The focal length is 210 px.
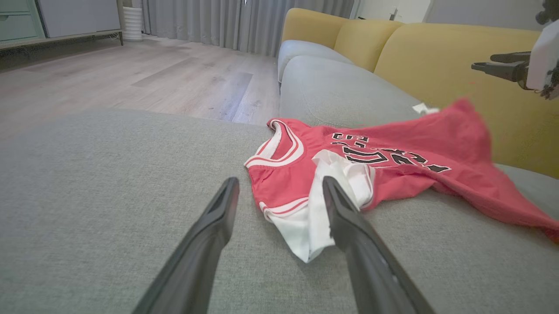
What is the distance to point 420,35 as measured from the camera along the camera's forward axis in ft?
3.52

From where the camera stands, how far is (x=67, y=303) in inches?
4.42

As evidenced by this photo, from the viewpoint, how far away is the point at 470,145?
12.57 inches

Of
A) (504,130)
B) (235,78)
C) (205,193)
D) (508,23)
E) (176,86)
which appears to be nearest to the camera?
(205,193)

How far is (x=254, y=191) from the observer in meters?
0.20

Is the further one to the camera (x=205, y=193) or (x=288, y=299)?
(x=205, y=193)

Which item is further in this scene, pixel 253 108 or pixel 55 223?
pixel 253 108

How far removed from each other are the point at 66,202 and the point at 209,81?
69.23 inches

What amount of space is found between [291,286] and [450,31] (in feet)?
4.13

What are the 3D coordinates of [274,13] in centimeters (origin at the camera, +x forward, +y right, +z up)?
(298.1, -7.9, 218.2)

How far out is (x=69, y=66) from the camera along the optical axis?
1474 millimetres

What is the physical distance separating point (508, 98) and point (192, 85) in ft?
5.57

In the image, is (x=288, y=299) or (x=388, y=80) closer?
(x=288, y=299)

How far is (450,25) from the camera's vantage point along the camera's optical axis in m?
0.93

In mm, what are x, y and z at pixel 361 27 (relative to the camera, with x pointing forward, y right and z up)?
(1755, 689, 1170)

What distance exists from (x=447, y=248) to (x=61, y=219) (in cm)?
32.5

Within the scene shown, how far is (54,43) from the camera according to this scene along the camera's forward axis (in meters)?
1.85

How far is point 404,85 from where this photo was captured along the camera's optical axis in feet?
3.65

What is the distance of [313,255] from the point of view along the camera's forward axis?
145 millimetres

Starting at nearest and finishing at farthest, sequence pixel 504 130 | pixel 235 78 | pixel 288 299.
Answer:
pixel 288 299 → pixel 504 130 → pixel 235 78

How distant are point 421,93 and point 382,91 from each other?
289 millimetres

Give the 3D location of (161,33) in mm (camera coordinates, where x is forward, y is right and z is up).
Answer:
(3050, -1734, 1965)

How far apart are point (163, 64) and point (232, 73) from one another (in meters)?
0.62
